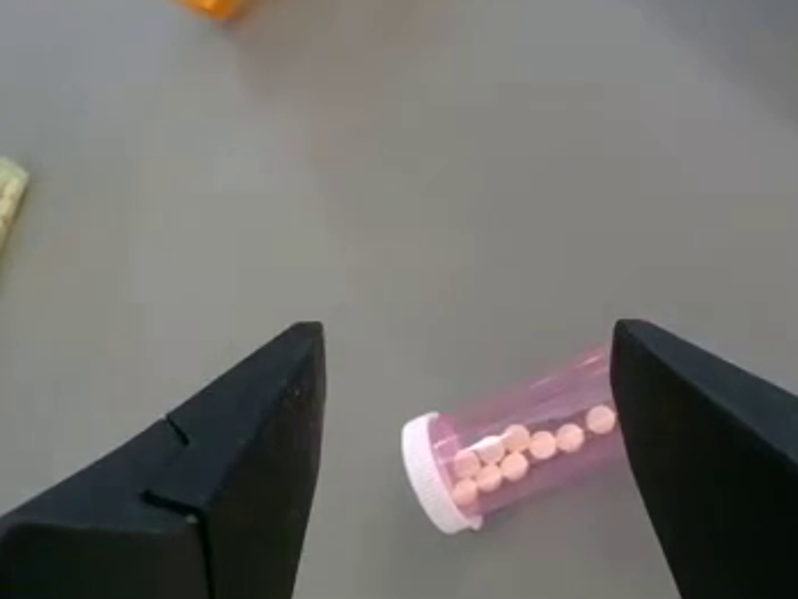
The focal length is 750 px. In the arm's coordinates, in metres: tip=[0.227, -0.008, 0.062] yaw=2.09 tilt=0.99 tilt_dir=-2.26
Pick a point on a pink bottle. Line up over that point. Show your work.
Pink bottle: pixel (505, 439)
Spot straight below the gripper: (636, 477)
Error right in the picture ≈ -0.024 m
Error up in the picture ≈ 0.008 m
Picture right, in the arm's axes = (cos(yaw), sin(yaw)) = (cos(2.09), sin(2.09)) = (-0.496, 0.868)
Picture up, in the arm's axes = (-sin(yaw), cos(yaw)) = (-0.868, -0.496)
Move = error right × picture right + error up × picture up = -0.024 × (-0.496, 0.868) + 0.008 × (-0.868, -0.496) = (0.005, -0.025) m
Target = tip + move = (0.227, -0.008) + (0.005, -0.025) = (0.232, -0.033) m
Distance to move = √(0.005² + (-0.025)²) = 0.025 m
Lined up already (within 0.02 m)? 0.025 ≥ 0.02, so no
